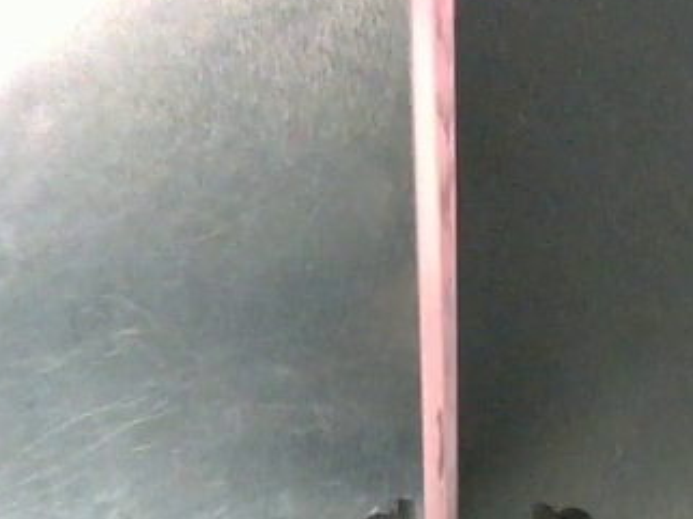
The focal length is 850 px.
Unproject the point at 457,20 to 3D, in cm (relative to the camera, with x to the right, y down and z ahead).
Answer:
(1.6, -3.3, 11.7)

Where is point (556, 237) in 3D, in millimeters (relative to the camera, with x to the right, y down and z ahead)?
(30, -3, 118)

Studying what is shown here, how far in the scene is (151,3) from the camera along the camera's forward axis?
0.121 metres

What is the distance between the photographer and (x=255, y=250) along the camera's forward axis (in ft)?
0.407

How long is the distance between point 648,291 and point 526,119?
0.030 meters

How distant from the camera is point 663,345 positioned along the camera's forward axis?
0.116 metres

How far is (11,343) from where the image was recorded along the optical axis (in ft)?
0.424

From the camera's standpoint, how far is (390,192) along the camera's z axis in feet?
0.390

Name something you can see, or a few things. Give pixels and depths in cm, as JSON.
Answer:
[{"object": "pink-rimmed tray", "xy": [431, 175], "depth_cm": 11.8}]

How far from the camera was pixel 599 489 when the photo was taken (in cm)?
11.8

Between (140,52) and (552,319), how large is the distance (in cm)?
6.9

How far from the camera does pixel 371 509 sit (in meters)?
0.122

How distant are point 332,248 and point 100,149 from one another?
3.6cm

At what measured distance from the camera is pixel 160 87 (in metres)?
0.123

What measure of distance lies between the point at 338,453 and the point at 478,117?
52mm
